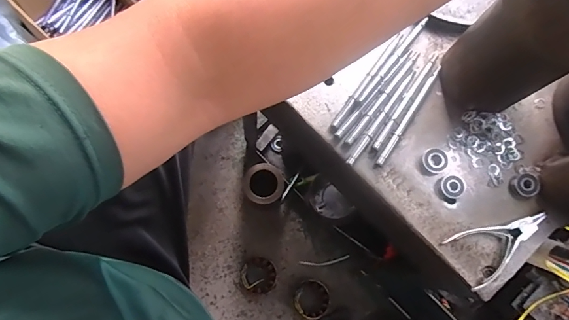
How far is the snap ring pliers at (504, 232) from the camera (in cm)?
46.1
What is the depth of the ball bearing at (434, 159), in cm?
47.8
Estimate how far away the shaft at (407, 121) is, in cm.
49.2
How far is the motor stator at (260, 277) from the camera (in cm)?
85.9
